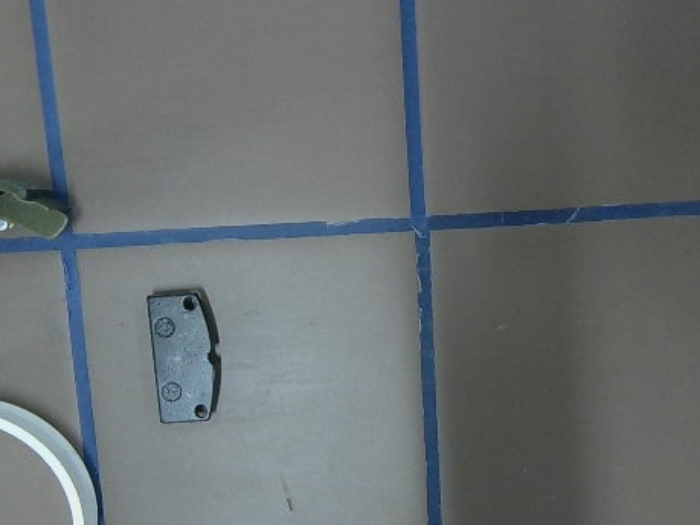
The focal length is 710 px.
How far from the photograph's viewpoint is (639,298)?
0.470 meters

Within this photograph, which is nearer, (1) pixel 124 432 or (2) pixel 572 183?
(2) pixel 572 183

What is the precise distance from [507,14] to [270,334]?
26.3cm

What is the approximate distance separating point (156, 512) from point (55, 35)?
0.330m

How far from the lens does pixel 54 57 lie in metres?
0.482

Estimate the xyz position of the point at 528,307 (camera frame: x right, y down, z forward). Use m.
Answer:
(0.122, 0.031, 0.476)

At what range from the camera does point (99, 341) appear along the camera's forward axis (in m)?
0.498

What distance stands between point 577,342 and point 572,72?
0.180 metres

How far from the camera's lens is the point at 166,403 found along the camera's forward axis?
49.0 cm

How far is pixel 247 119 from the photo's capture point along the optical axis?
47.7 cm

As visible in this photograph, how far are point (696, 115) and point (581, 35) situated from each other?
92 mm

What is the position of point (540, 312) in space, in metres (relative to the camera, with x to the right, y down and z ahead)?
(0.130, 0.034, 0.476)

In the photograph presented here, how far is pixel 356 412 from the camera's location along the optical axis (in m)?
0.491

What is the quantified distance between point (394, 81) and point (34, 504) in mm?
389

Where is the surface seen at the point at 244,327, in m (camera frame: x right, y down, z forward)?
(-0.072, 0.045, 0.490)

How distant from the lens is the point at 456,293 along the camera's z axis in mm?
478

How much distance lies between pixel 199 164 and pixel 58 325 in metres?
0.149

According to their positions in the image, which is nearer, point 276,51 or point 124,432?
point 276,51

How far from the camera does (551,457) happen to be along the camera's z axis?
0.485m

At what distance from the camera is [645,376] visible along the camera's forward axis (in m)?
0.475

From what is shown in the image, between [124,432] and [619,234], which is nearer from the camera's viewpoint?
[619,234]
